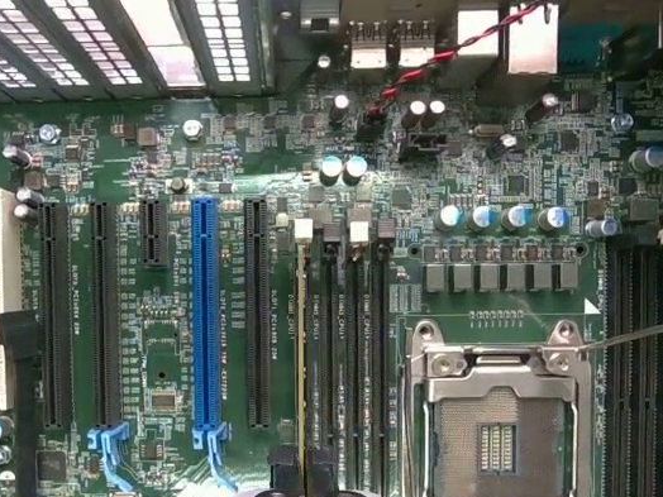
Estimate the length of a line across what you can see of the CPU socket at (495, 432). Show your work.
True span ≈ 7.5 cm
Opposite edges: (405, 431), (591, 434)
Span in pixels = √((591 − 405)² + (434 − 431)²) = 186 px
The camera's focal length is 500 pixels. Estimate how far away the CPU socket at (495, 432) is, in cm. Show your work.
Depth = focal length × true span ÷ span in pixels = 500 × 7.5 ÷ 186 = 20.2 cm
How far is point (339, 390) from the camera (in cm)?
20.0
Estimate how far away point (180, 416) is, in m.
0.204
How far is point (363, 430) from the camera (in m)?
0.200
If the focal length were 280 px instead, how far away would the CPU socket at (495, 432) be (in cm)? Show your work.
Depth = focal length × true span ÷ span in pixels = 280 × 7.5 ÷ 186 = 11.3 cm
